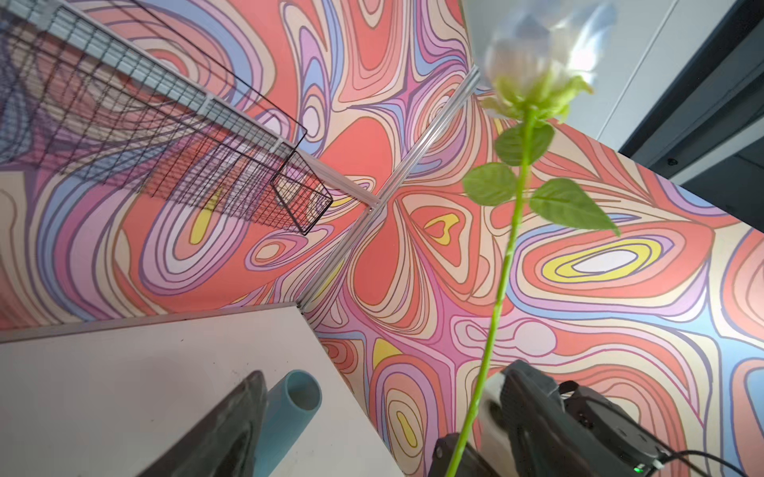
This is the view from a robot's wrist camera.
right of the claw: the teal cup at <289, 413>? no
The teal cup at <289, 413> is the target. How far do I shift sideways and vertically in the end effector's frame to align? left 13.8 cm; down 30.7 cm
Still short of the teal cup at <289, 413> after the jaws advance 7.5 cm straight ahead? yes
